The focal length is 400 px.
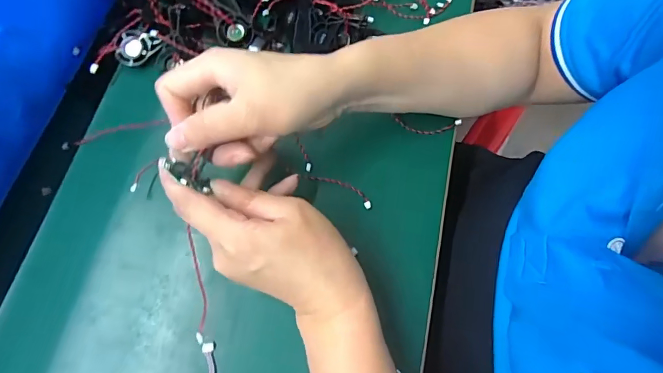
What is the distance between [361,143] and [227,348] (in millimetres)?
187

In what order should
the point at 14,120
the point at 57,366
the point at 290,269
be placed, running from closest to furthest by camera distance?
the point at 290,269, the point at 57,366, the point at 14,120

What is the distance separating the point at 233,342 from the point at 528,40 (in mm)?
324

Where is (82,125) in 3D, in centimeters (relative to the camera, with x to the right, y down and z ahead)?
(-20.9, -5.1, 33.8)

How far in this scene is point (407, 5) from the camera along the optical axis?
1.243ft

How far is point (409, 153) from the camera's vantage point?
337 mm

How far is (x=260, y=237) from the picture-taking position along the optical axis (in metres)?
0.226

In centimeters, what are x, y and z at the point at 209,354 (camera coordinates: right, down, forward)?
(-8.5, 11.7, 28.6)

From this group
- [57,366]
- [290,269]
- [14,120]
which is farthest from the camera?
[14,120]

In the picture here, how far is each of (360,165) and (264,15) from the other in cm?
16.2

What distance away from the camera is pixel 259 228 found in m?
0.229

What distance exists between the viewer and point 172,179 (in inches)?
9.51

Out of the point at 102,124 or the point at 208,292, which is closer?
the point at 208,292

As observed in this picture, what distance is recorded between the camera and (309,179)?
1.057ft

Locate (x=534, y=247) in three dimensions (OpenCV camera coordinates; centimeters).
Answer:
(12.4, 3.7, 24.6)

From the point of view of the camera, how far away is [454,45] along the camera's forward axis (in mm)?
311

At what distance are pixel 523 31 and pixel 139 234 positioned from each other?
339 mm

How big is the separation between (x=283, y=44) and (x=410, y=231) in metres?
0.199

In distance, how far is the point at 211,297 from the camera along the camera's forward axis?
294 millimetres

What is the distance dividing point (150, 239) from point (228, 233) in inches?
4.38

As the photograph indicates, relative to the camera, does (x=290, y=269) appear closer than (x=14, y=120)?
Yes

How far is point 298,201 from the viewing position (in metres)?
0.246

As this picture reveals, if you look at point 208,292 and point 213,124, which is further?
point 208,292
